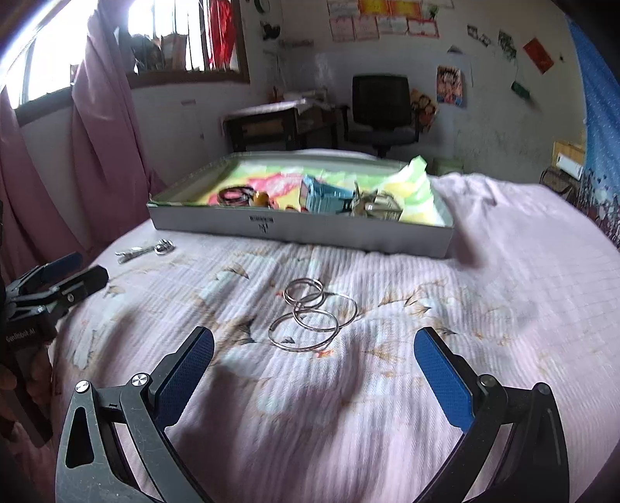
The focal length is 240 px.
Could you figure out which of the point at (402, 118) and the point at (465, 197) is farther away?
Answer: The point at (402, 118).
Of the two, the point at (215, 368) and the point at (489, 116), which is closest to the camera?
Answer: Should be the point at (215, 368).
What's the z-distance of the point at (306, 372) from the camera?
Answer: I'd estimate 10.9 cm.
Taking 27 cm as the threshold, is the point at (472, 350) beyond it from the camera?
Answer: nope
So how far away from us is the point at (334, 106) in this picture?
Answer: Close to 142.9 cm.
